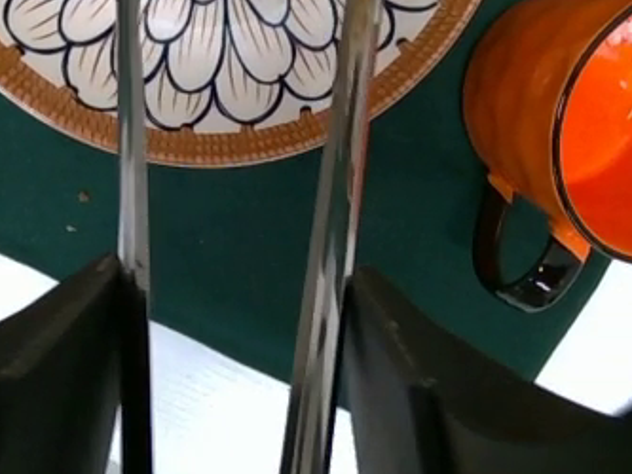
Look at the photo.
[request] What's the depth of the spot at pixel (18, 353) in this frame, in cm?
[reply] 9.3
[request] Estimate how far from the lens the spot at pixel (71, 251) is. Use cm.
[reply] 28.7
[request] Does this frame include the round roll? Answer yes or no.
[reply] no
